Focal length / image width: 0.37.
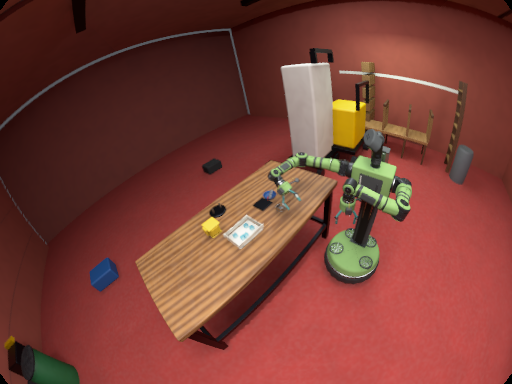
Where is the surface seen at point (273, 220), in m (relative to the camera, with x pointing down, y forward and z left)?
(0.208, 1.364, -0.128)

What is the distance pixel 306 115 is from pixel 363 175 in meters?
1.768

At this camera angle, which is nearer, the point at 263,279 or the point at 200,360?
the point at 200,360

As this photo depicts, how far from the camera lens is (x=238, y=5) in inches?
109.44

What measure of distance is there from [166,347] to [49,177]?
5176 mm

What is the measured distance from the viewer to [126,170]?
456.4 centimetres

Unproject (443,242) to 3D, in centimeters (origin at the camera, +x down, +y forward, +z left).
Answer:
(62.0, 144.1, -230.1)

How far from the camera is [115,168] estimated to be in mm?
4294

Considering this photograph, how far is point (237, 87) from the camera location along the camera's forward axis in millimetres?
6319

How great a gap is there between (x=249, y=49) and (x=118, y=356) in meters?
7.605

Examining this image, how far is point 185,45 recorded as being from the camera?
14.252 ft

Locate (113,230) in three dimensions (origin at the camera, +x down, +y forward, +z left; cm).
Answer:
(74.6, 288.6, 276.0)

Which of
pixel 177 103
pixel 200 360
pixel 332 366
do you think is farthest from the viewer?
pixel 177 103

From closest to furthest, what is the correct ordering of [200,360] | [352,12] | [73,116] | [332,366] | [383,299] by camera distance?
[332,366], [200,360], [383,299], [352,12], [73,116]

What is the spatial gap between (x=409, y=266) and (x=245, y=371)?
6.202ft

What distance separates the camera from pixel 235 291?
975 millimetres

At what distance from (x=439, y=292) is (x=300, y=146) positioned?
9.133 feet

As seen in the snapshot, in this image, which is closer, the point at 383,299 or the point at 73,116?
the point at 383,299

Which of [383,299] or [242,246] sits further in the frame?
[383,299]

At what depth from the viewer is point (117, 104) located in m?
3.738

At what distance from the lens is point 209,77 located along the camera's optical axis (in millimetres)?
5400

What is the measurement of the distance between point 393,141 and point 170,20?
18.816 ft

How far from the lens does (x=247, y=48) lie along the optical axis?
4.948 m
